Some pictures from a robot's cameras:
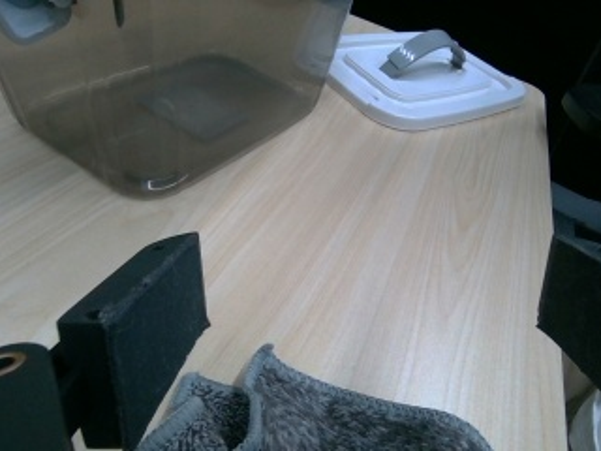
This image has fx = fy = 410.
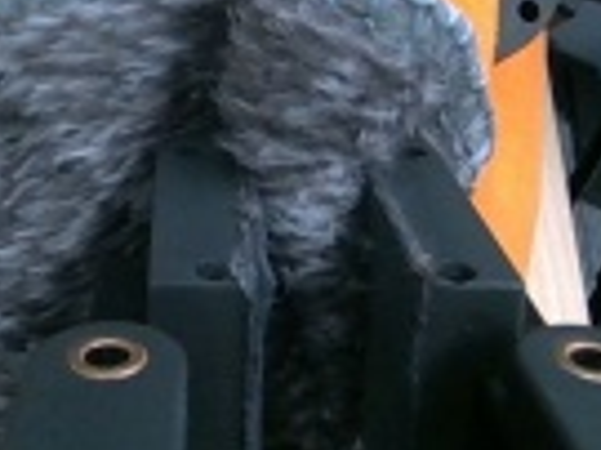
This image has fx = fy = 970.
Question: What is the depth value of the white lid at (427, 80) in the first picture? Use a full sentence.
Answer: By my estimate, the white lid at (427, 80) in the first picture is 0.411 m from the camera.

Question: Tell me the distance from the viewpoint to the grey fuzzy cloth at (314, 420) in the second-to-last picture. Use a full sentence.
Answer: The estimated depth of the grey fuzzy cloth at (314, 420) in the second-to-last picture from the camera is 0.158 m.

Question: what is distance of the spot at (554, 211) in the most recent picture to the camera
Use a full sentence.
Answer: From the lens, the spot at (554, 211) in the most recent picture is about 0.283 m away.

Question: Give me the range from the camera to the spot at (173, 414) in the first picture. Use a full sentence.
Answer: The z-distance from the camera to the spot at (173, 414) in the first picture is 0.153 m.

